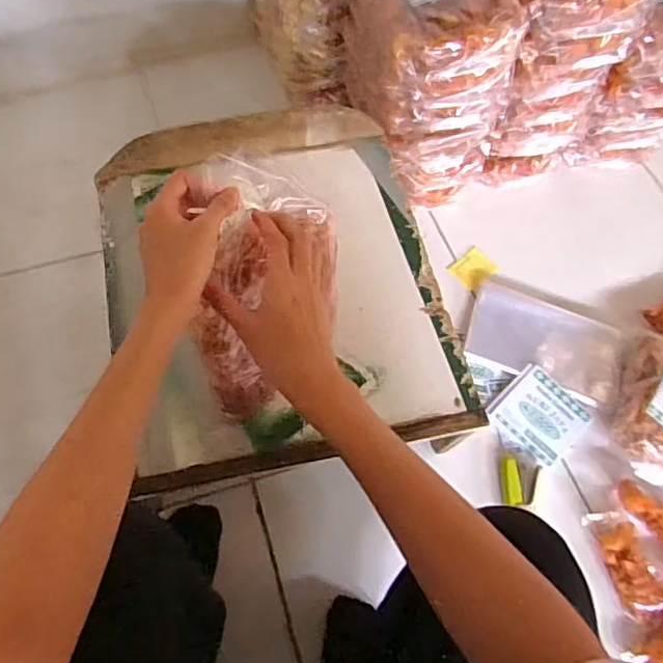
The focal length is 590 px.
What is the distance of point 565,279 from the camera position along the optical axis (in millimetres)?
1225

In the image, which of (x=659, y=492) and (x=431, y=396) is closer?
(x=431, y=396)

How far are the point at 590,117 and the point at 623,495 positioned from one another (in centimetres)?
55.3

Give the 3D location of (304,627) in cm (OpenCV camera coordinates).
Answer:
(-3.7, 33.0, 73.6)

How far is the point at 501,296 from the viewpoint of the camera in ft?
3.068

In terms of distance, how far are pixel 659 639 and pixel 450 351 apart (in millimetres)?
388

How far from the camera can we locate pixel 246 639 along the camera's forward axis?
2.369ft

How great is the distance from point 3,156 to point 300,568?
0.795 meters

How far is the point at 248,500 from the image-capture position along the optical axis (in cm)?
77.8

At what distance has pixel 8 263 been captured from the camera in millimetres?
880

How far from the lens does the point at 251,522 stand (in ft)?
2.530

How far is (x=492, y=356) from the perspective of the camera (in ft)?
2.977

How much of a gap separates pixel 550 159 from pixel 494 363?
1.200 ft

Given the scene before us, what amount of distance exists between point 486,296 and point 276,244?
56.8 centimetres

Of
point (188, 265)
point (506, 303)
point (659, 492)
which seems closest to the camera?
point (188, 265)

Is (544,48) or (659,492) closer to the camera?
(544,48)

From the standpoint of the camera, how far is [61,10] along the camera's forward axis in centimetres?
87.4

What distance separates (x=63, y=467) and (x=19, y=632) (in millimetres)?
75

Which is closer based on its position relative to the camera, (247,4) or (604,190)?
(247,4)

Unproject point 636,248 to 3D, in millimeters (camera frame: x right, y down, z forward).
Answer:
(518, -153, 1084)

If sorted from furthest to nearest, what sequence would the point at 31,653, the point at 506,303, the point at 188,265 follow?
1. the point at 506,303
2. the point at 188,265
3. the point at 31,653

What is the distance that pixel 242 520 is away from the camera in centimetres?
77.1

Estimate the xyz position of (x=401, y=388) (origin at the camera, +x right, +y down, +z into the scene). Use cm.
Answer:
(7.2, 5.8, 68.3)
